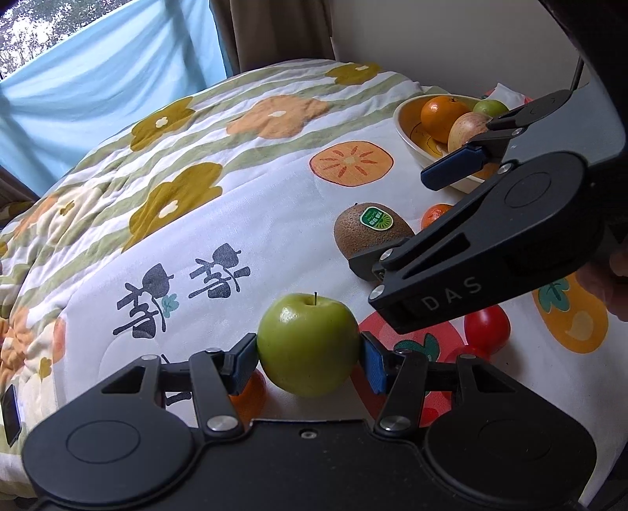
What is the distance between the camera and pixel (162, 144)? No need to be exact.
Answer:
76 cm.
Pixel (451, 314) and pixel (166, 261): distance? No need to be exact.
Answer:
23 cm.
If I'm looking through this camera, how far away is pixel (106, 441)? No need to be exact.
Answer:
5 cm.
Depth reading at pixel (451, 314)? No need to be exact.
Answer:
8 cm.
Can you tell me which is farther away, pixel (166, 261) or pixel (206, 143)?
Answer:
Pixel (206, 143).
need distance pixel (106, 441) to pixel (509, 168)
No need to be exact.
Answer:
15 cm.
Range to pixel (509, 168)? No need to be exact.
Answer:
9 cm.
What's the spatial distance between pixel (490, 111) and pixel (206, 143)? No need to be exact.
Answer:
68 cm.
